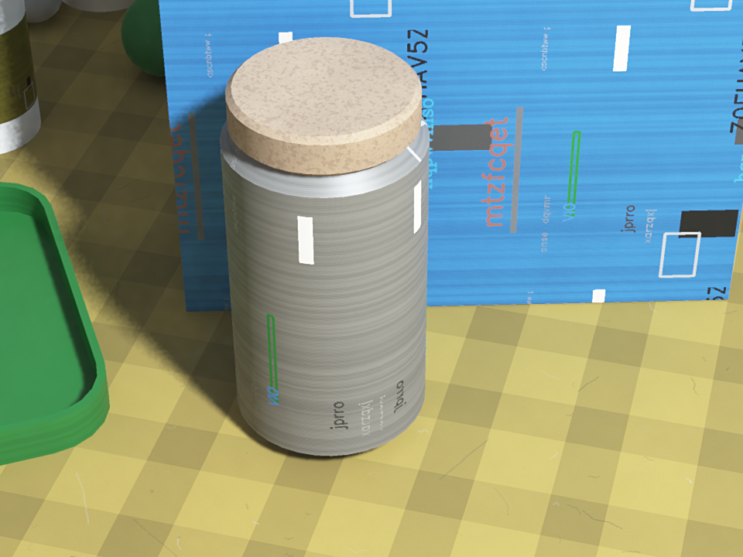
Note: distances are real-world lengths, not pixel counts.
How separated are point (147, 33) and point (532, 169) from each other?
8.99 inches

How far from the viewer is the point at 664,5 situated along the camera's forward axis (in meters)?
0.633

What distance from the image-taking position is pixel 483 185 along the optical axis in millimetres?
679

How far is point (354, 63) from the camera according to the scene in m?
0.596

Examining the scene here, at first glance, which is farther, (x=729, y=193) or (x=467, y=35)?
(x=729, y=193)

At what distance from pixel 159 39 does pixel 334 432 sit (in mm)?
261

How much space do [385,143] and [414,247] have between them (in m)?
0.048

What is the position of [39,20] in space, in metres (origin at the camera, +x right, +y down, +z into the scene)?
(-0.160, -0.124, 0.879)

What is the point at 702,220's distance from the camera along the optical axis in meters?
0.692

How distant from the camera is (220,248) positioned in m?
0.694

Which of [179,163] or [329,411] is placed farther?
[179,163]

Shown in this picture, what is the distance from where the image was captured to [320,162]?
0.567 meters

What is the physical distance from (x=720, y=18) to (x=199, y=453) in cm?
23.9

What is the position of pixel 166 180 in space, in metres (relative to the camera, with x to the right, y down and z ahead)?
(-0.088, -0.042, 0.783)

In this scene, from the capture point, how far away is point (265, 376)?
62.8 cm

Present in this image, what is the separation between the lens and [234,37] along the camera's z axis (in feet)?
2.088

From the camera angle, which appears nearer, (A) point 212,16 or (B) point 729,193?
(A) point 212,16

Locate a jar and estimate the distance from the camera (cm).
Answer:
[326, 243], 58.3 cm
